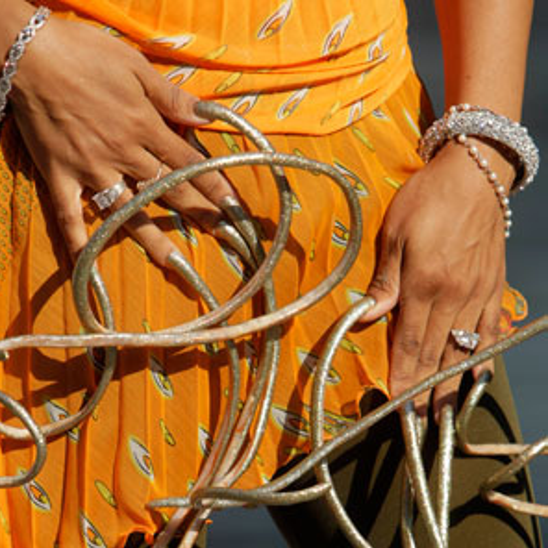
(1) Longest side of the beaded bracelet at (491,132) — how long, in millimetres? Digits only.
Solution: 70
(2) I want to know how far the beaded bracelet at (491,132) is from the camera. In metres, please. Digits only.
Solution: 1.457
